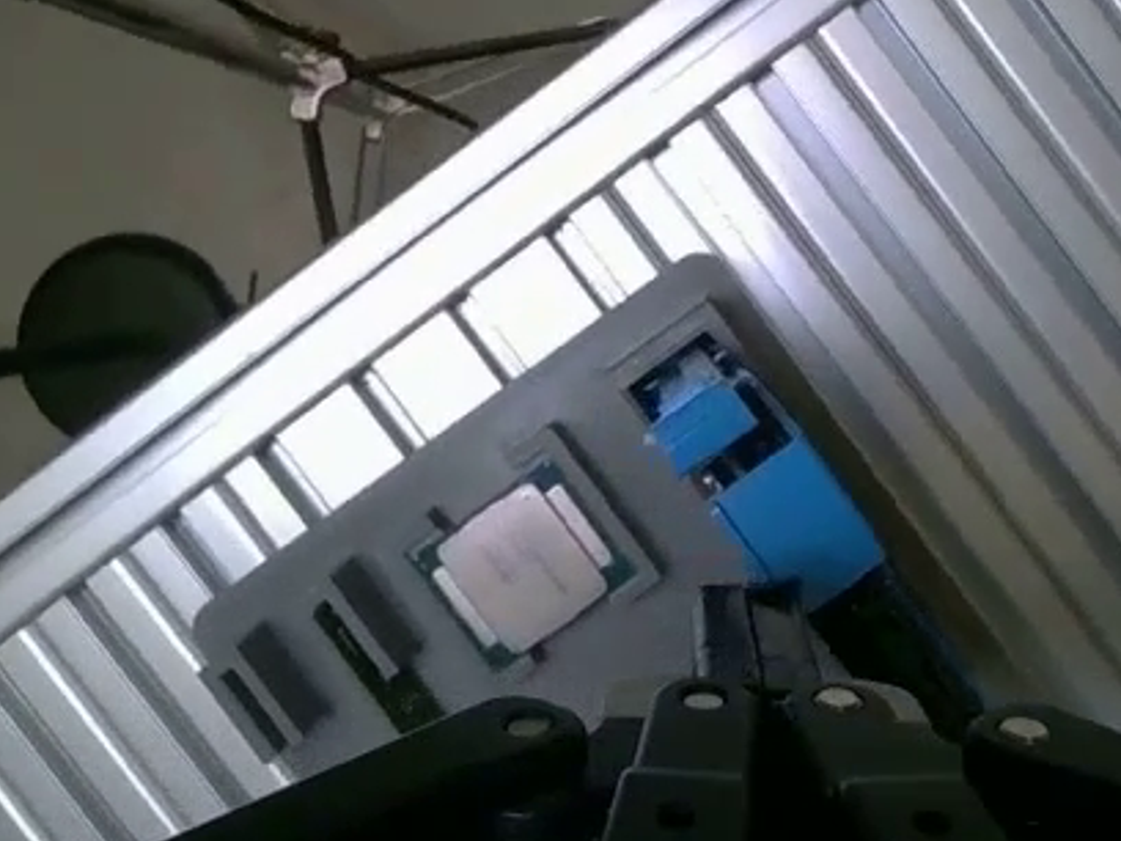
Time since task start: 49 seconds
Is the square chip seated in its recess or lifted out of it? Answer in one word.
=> Seated
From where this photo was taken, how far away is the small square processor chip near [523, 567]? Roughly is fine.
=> 327 millimeters
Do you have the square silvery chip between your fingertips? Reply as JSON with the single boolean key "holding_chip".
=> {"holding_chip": false}
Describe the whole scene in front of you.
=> A grey fixture with recesses rests on a ribbed, silvery metal surface, holding a square chip with a metal lid, narrow dark parts and a bright blue piece. My black gripper shows at the bottom edge. Beyond the metal surface are a dark round disc and some dark rods against a dull background.
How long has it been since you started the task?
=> It has been 49 seconds since I started the task.
